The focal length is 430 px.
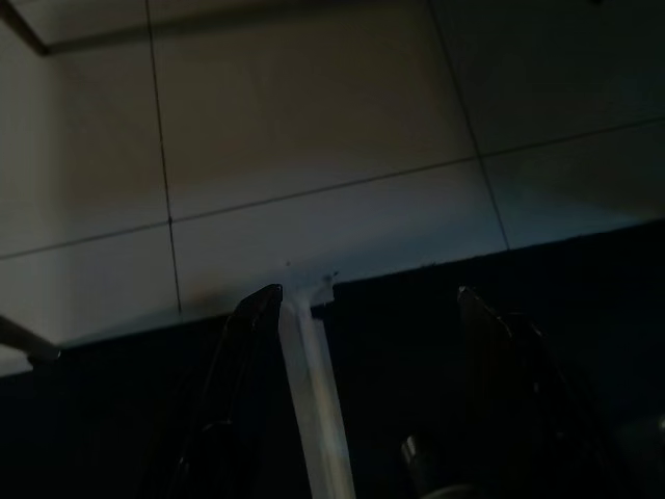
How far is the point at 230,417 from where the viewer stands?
68 mm

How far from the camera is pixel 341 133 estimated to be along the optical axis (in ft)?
2.682

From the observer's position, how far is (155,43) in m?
0.867

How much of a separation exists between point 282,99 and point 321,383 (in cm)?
54.1

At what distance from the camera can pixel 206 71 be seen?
850 millimetres

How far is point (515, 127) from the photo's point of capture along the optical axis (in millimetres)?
823

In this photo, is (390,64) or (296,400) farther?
(390,64)

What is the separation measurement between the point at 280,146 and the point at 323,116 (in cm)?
10.4

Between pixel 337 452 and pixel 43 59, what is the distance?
3.133ft

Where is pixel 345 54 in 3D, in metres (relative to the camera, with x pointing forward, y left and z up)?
(0.852, -0.014, 0.394)

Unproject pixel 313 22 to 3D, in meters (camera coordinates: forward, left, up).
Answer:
(0.870, 0.052, 0.470)

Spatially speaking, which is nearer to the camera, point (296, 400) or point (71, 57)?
point (296, 400)

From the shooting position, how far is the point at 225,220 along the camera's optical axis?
0.770 m

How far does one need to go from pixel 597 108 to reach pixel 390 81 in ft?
1.369

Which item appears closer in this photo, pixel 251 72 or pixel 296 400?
pixel 296 400

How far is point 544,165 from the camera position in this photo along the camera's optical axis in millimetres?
808

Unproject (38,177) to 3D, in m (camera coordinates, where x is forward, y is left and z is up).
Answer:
(0.809, 0.578, 0.140)

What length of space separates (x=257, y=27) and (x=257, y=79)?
0.122m

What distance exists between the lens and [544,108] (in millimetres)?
834

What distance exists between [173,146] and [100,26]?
1.075 feet

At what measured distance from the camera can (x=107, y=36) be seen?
872 mm
